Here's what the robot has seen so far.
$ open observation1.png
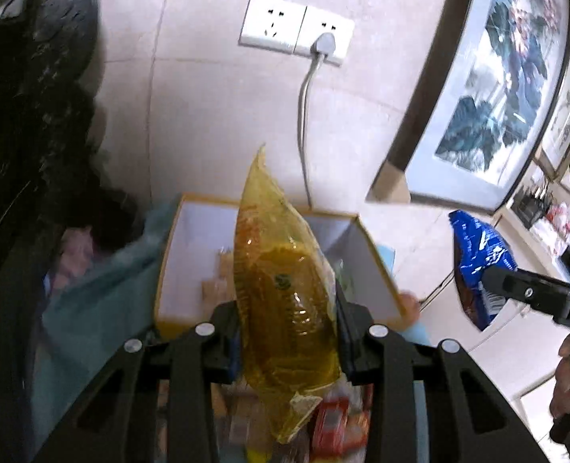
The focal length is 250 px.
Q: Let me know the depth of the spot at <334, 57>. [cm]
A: 31.4
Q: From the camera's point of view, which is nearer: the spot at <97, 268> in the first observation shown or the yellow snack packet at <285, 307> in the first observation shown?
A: yellow snack packet at <285, 307> in the first observation shown
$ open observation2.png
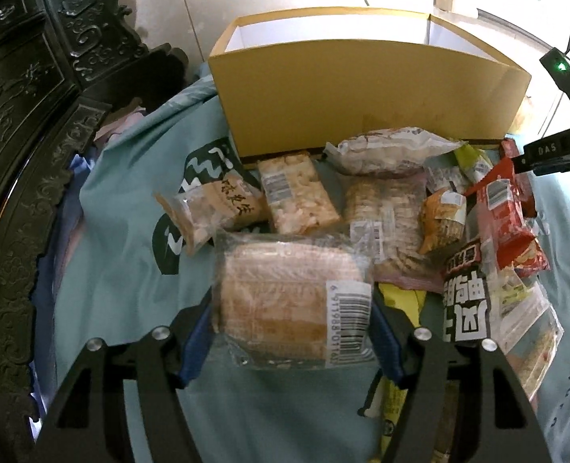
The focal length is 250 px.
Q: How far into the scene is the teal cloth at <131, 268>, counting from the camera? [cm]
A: 18.6
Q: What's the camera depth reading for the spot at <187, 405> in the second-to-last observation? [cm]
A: 4.4
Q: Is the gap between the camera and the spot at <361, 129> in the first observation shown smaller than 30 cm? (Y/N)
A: N
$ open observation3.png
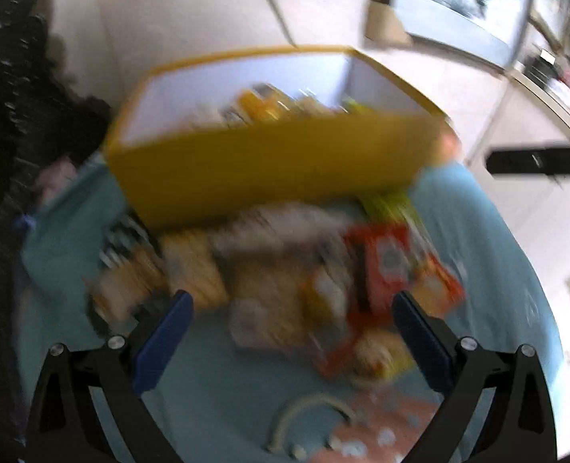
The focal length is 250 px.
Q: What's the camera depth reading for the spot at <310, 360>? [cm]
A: 17.2
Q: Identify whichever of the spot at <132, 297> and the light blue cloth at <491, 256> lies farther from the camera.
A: light blue cloth at <491, 256>
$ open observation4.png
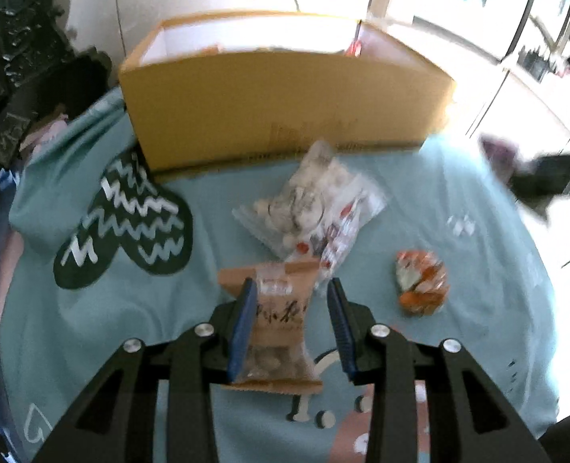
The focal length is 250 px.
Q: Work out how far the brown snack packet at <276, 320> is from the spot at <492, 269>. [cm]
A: 23.5
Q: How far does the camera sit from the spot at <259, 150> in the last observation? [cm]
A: 21.5
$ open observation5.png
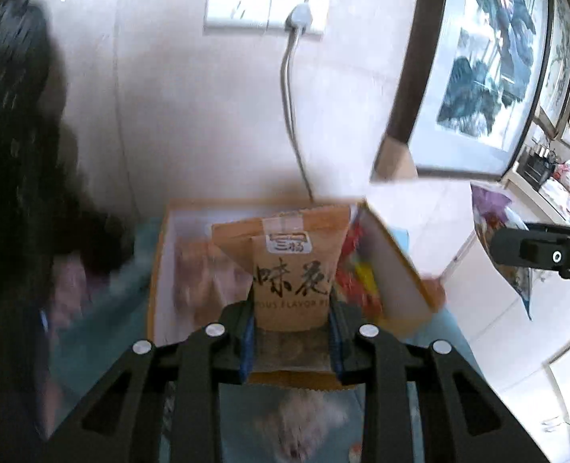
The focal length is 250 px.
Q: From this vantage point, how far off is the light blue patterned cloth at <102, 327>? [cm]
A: 26.3
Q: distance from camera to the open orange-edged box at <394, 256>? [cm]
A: 33.7
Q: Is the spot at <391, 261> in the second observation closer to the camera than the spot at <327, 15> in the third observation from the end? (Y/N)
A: Y
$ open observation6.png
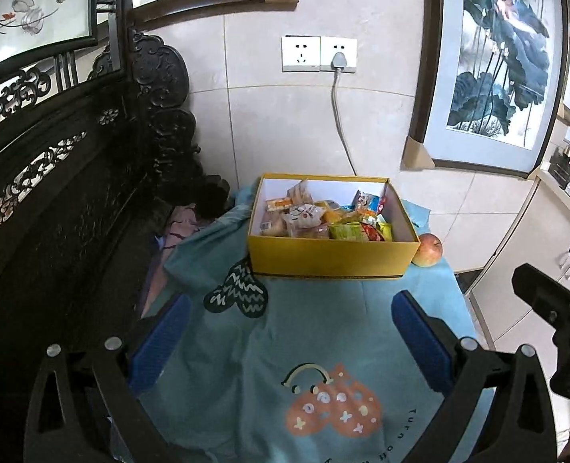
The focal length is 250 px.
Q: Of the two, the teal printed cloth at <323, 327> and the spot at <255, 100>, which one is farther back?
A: spot at <255, 100>
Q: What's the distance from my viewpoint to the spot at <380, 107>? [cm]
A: 52.0
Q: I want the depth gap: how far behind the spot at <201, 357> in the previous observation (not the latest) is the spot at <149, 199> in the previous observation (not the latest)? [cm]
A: 31.0
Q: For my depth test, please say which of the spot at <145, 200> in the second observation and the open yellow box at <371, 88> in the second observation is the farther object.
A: spot at <145, 200> in the second observation
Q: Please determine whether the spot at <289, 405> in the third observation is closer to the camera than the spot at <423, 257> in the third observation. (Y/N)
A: Y
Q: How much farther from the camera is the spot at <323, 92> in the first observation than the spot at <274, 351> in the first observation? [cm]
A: 28.3
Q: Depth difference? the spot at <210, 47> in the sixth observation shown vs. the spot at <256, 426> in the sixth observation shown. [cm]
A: 13.1
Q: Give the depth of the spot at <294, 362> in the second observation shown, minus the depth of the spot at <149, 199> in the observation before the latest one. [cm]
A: -27.5
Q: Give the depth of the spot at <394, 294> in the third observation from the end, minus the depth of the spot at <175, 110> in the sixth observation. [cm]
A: -26.3
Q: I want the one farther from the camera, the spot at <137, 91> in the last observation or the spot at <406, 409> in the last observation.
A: spot at <137, 91> in the last observation
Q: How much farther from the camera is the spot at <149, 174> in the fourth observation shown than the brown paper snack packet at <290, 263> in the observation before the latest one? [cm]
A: 9.8
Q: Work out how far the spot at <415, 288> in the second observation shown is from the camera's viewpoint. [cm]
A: 14.4
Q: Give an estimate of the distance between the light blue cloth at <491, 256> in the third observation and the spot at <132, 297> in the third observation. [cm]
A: 38.3
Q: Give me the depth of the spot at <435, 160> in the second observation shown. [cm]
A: 20.1
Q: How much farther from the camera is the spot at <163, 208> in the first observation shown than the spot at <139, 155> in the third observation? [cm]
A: 28.9
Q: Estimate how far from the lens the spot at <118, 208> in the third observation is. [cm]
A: 23.0
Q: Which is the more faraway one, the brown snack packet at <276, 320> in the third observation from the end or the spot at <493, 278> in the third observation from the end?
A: spot at <493, 278> in the third observation from the end
